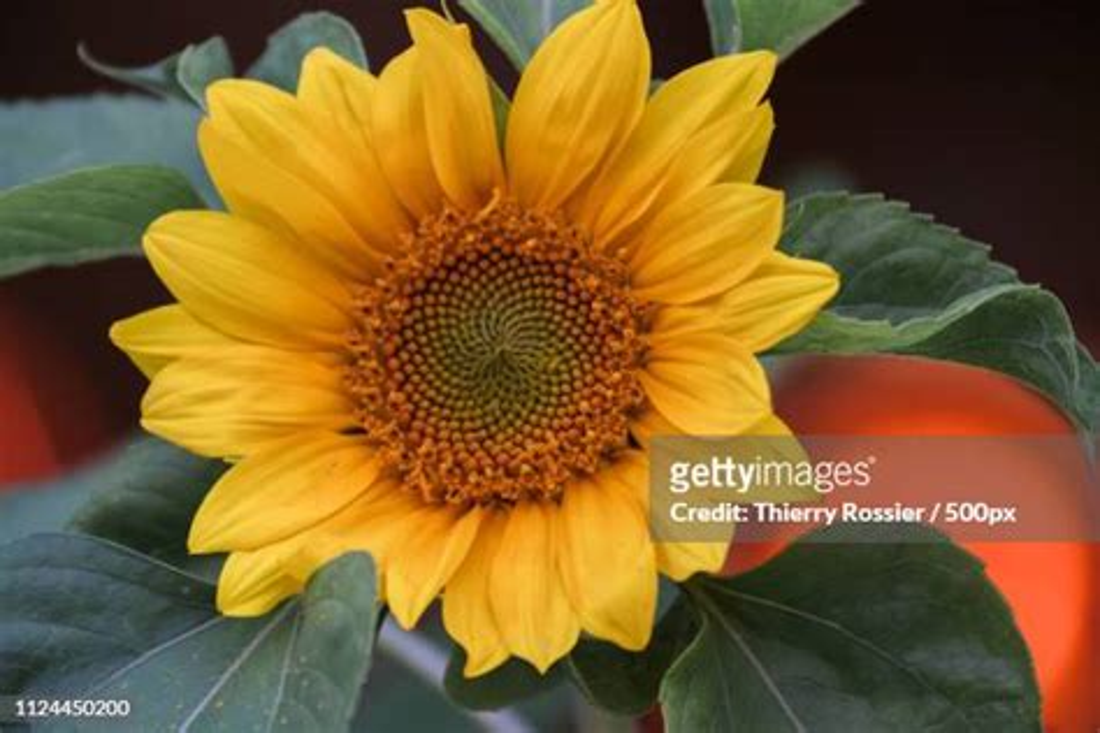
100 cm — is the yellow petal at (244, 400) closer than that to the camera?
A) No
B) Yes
B
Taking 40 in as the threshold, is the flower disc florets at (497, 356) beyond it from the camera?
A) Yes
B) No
B
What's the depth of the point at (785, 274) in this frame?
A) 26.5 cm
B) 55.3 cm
B
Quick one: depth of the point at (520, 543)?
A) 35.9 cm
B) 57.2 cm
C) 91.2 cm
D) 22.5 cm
B
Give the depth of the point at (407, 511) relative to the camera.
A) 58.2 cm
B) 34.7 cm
A
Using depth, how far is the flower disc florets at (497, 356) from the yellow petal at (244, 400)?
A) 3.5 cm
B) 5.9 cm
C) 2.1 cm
B
